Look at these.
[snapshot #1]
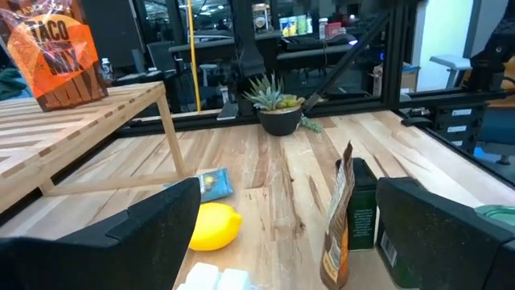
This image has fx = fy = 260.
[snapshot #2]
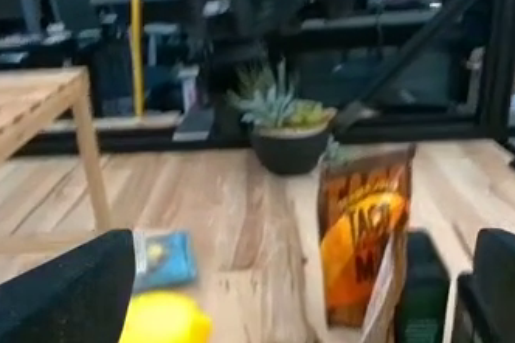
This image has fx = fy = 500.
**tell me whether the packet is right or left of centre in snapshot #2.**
Right

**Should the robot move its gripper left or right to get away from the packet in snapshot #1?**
Right

